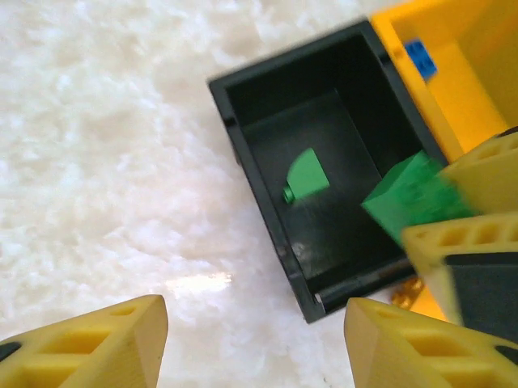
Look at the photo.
With image x growing to the right, if the target is the blue lego near column 416, row 48 and the gripper is at the green lego near column 306, row 179, is the error (target x minus gripper x) negative or positive? Return JSON. -> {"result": "positive"}
Which way, left or right in the image, would the blue lego near column 416, row 48 be shoved if the green lego near column 306, row 179 were pushed straight into it? Return JSON. -> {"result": "right"}
